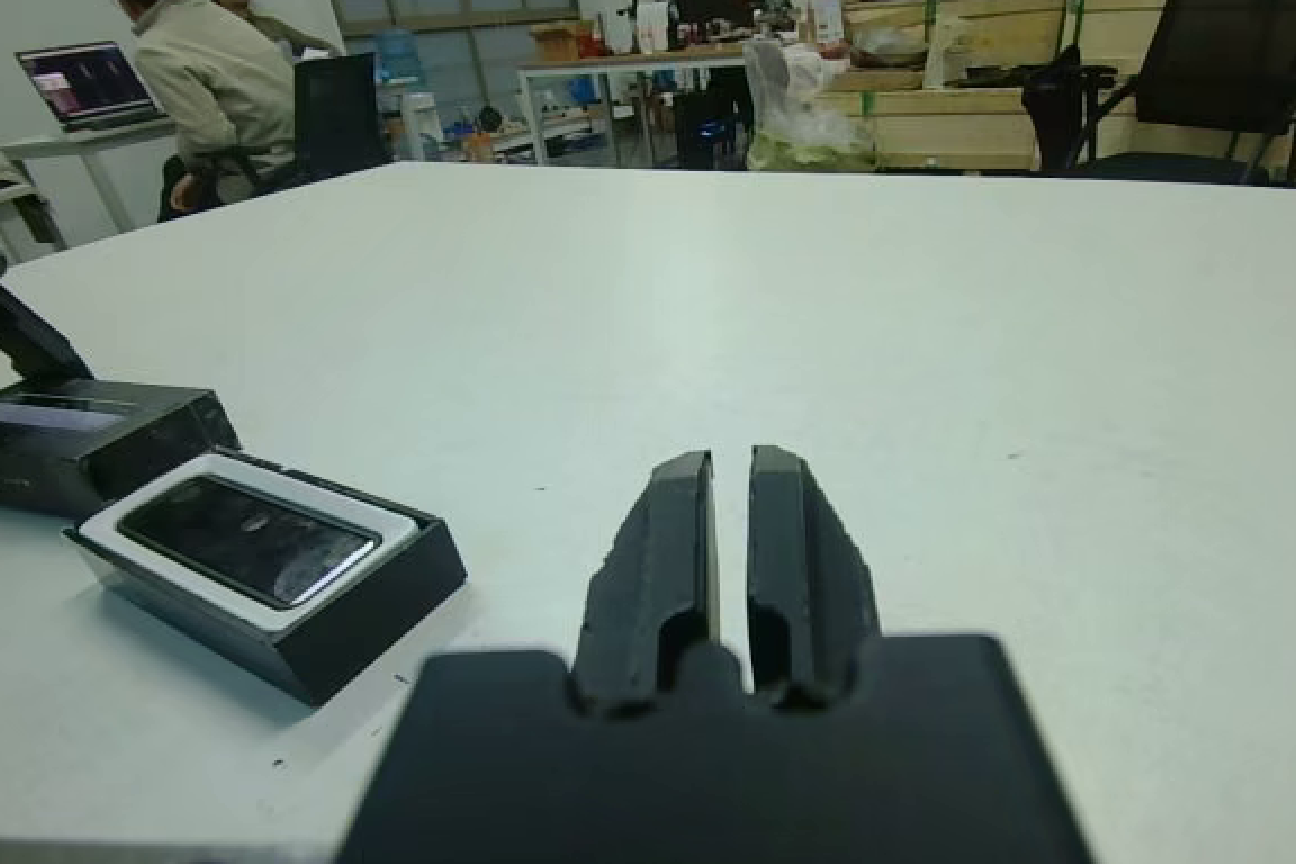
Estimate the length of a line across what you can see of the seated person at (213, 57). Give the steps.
Real size ~ 36.8 cm
Endpoints: (143, 77), (273, 41)
Size in pixels = sqrt((273 - 143)**2 + (77 - 41)**2) = 135 px
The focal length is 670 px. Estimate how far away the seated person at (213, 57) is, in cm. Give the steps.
Distance from the camera = focal length * real size / size in pixels = 670 * 36.8 / 135 = 182.6 cm
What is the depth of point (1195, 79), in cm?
181.2
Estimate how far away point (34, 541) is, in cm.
22.5
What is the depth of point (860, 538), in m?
0.192
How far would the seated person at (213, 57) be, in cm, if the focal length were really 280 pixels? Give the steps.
Distance from the camera = focal length * real size / size in pixels = 280 * 36.8 / 135 = 76.3 cm
